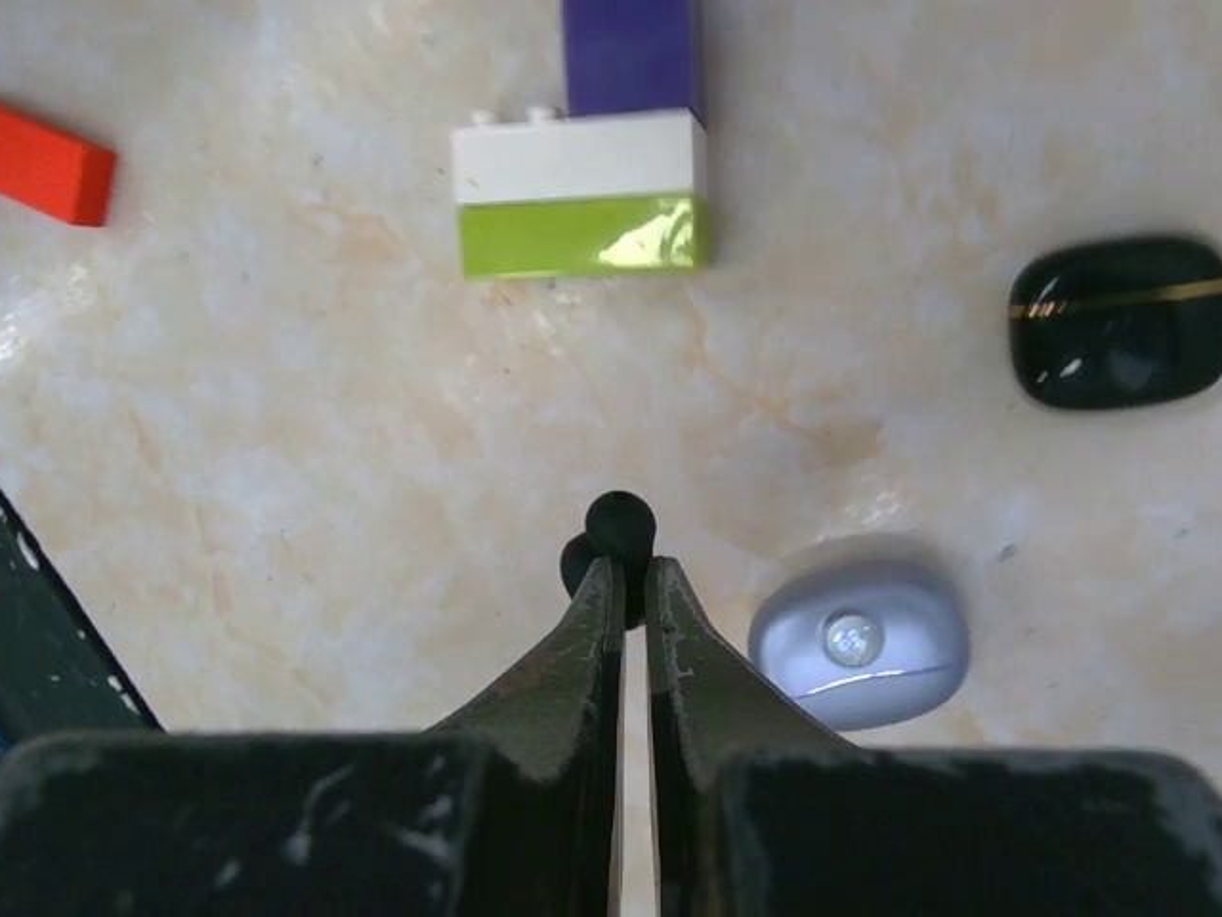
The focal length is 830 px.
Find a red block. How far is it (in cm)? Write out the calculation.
Location: (35, 163)
Endpoints: (10, 197), (40, 124)
Span in the image = sqrt((40 - 10)^2 + (197 - 124)^2) = 79 px
Physical span ≈ 2.5 cm
Depth = focal length * physical span / span in the image = 830 * 2.5 / 79 = 26.3 cm
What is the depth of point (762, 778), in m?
0.034
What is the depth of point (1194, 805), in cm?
3.3
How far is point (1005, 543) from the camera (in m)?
0.245
